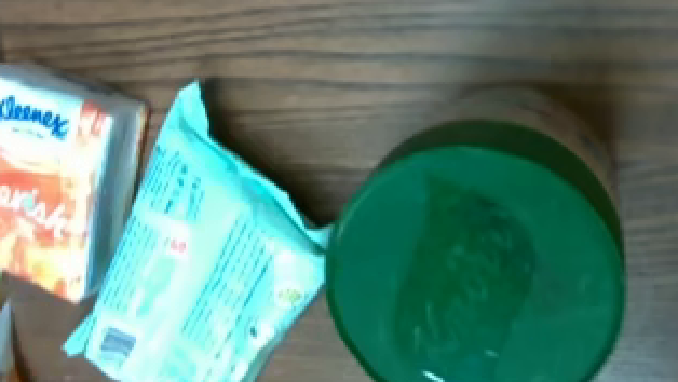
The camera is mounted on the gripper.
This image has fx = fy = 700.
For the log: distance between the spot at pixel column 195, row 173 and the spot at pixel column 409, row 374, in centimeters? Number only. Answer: 10.8
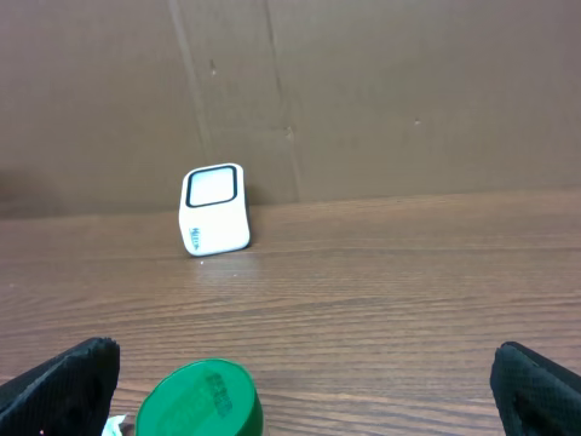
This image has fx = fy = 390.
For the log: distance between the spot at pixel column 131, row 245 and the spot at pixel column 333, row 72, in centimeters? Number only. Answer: 40.2
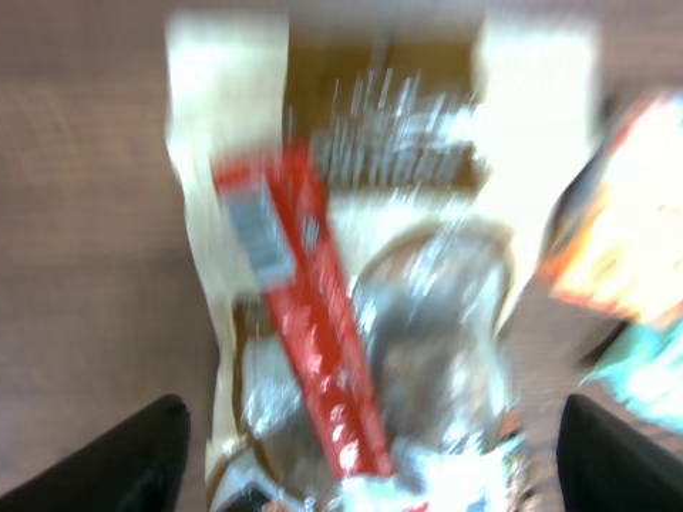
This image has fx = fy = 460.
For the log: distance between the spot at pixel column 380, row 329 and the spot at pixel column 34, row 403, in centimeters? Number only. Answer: 16.7
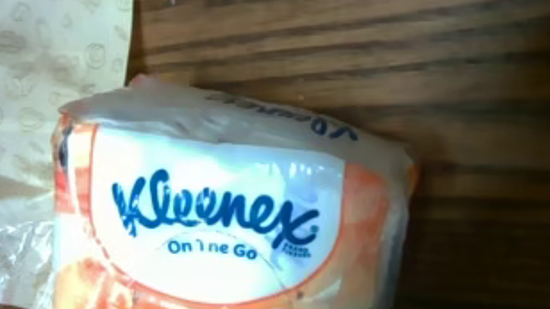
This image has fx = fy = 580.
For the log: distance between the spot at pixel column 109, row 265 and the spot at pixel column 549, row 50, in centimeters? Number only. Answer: 7.5
